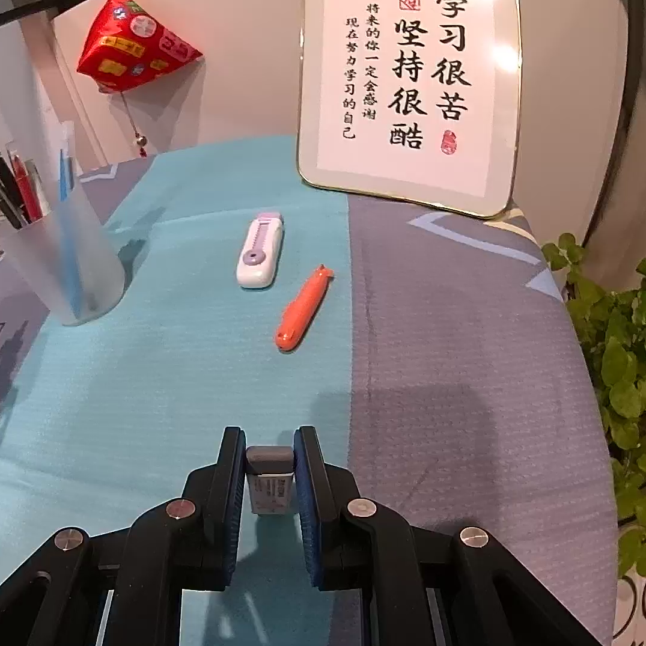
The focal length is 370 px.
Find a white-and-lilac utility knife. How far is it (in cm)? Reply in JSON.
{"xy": [260, 250], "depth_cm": 24.9}
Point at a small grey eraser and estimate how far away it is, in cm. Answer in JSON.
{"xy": [270, 478], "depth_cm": 11.9}
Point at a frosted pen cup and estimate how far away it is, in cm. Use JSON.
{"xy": [68, 258], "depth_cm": 22.6}
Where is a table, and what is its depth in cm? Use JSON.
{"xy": [163, 388], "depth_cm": 21.4}
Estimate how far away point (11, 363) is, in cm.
25.7
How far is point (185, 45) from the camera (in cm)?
45.6
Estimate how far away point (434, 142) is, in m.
0.247
